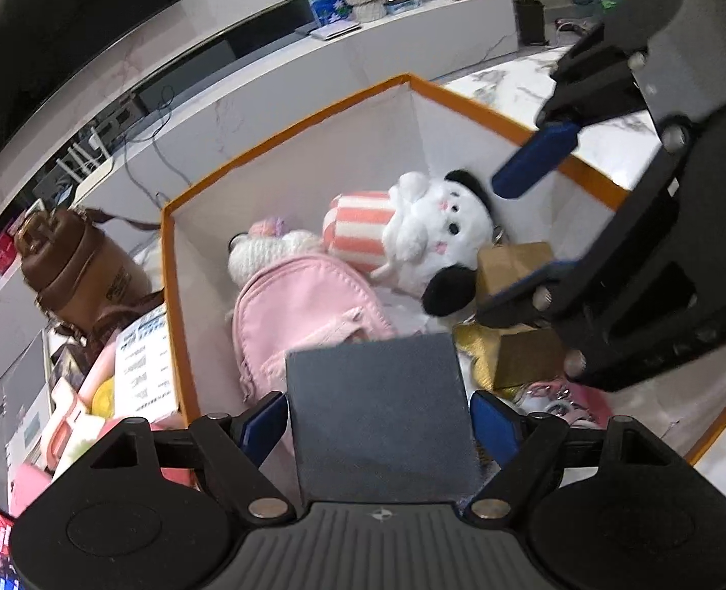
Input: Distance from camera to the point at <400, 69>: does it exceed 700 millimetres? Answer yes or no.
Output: Yes
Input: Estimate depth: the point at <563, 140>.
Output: Approx. 13.0 centimetres
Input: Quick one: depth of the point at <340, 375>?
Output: Approx. 13.5 centimetres
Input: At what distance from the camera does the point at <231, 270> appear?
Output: Approx. 23.9 centimetres
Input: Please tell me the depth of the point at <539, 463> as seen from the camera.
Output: Approx. 7.1 centimetres
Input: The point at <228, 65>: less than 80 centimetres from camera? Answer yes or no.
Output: No
